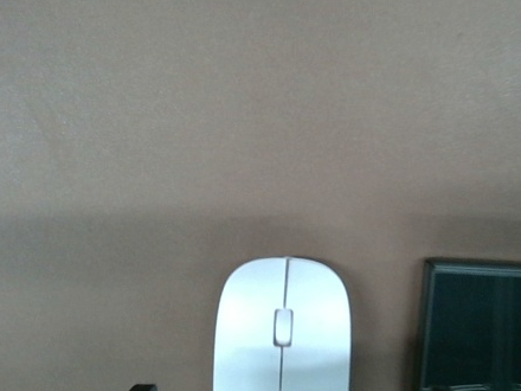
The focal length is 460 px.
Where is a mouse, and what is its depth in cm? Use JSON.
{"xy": [283, 318], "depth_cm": 18.5}
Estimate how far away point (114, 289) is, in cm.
20.7
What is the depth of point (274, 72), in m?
0.19
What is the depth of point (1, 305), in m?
0.21
